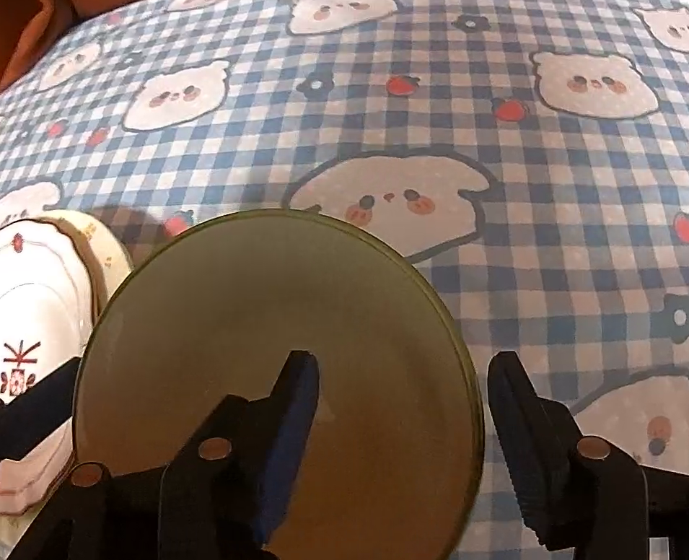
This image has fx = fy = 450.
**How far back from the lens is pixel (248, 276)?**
5.4 inches

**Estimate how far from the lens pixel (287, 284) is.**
5.3 inches

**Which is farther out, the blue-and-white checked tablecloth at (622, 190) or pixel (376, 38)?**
Pixel (376, 38)

